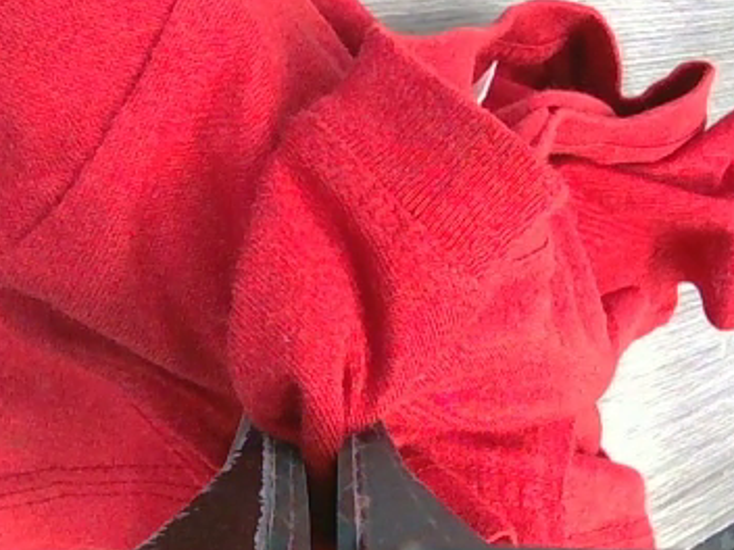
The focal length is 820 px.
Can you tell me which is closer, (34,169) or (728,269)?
(34,169)

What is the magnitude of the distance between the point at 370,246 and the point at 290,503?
46 mm

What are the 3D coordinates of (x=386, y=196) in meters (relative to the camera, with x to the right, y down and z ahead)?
(0.003, -0.012, 0.127)

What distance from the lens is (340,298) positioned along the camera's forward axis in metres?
0.124

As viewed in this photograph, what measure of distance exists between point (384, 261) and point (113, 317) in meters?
0.059

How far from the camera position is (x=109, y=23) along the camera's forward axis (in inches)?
5.63

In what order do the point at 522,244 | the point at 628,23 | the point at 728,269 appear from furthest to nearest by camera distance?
1. the point at 628,23
2. the point at 728,269
3. the point at 522,244

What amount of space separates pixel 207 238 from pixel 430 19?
14.9 cm

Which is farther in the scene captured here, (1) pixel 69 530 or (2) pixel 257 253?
(1) pixel 69 530

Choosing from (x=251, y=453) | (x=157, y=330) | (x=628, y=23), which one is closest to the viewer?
(x=251, y=453)

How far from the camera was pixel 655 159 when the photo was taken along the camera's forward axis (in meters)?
0.245

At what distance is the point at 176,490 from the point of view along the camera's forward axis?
0.180m

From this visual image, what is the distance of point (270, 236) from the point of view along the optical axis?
12.5 centimetres

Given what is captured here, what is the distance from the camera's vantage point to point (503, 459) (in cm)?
16.2

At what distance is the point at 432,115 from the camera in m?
0.130

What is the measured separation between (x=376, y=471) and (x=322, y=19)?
9.6cm

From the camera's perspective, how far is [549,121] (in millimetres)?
216

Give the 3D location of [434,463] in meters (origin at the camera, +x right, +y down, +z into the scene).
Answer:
(0.013, 0.036, 0.153)

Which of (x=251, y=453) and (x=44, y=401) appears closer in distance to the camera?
(x=251, y=453)

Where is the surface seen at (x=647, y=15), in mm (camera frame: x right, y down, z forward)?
(110, -101, 329)

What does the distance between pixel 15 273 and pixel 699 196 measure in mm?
197

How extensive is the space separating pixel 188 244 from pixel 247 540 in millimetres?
78

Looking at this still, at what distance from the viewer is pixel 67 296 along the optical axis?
0.500ft
